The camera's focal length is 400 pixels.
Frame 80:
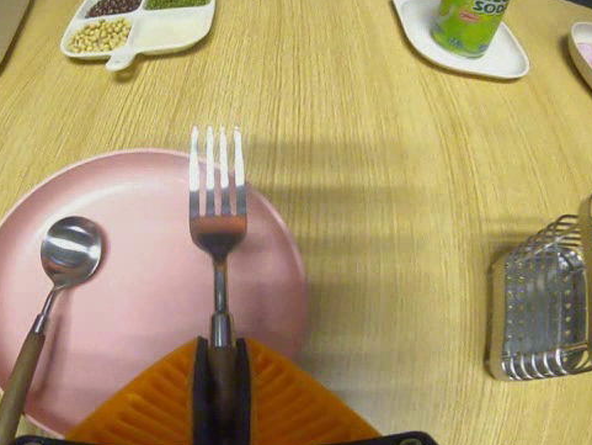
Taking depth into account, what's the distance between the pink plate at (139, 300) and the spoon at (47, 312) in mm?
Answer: Around 60 mm, point to point.
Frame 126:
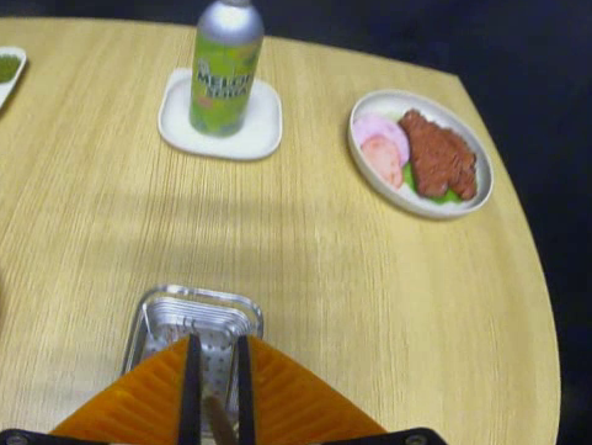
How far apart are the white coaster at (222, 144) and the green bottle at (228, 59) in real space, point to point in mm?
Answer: Around 117 mm.
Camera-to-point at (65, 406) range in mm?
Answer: It's about 247 mm away.
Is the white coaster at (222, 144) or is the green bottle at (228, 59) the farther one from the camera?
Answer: The white coaster.
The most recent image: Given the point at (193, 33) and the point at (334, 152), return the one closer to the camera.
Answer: Pretty sure it's the point at (334, 152).
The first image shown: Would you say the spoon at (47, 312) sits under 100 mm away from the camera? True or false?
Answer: false
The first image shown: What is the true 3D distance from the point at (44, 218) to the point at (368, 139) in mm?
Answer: That's roughly 250 mm.
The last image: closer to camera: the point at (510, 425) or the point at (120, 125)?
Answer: The point at (510, 425).
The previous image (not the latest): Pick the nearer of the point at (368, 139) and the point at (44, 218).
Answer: It's the point at (44, 218).
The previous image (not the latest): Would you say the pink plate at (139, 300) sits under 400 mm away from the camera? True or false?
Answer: true
